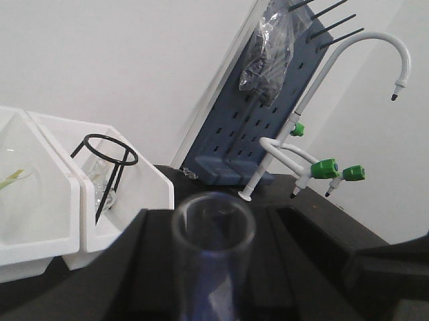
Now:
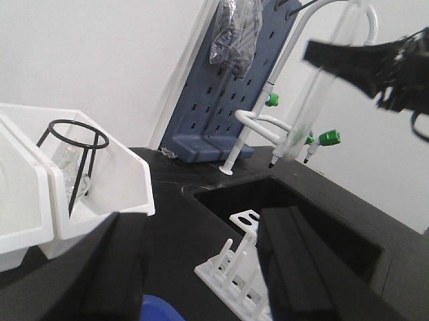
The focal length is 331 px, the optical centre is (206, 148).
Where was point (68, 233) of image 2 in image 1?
[92, 245]
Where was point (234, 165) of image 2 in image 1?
[254, 191]
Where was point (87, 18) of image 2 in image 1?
[128, 40]
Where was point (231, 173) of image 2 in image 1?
[250, 199]
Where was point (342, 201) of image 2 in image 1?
[362, 239]
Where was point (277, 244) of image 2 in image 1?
on the gripper
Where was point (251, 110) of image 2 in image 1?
[275, 137]
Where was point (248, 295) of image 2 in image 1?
out of view
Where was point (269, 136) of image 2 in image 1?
[292, 166]
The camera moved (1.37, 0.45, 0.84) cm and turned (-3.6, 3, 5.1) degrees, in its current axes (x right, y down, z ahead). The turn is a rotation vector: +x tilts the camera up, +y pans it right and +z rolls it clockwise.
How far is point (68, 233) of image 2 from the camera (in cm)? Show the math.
Same point in image 1: (92, 245)
Lens distortion: small
Corrected for the turn = (92, 245) rotated by (3.6, -3, -5.1) degrees = (83, 235)
Shift in x = 83 − 68 = 15 px
Pixels from centre = 83 − 206 = -123 px
Depth = (focal length × move right − pixels from centre × move ahead) / shift = (331 × 1.37 − (-123) × 0.84) / 15 = (453.47 − (-103.32)) / 15 = 556.79 / 15 = 37.1 cm
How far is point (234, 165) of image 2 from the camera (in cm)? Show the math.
Same point in image 1: (254, 191)
Lens distortion: small
Corrected for the turn = (254, 191) rotated by (3.6, -3, -5.1) degrees = (239, 166)
Shift in x = 239 − 234 = 5 px, too small to triangulate
Estimated depth ≈ 106.3 cm
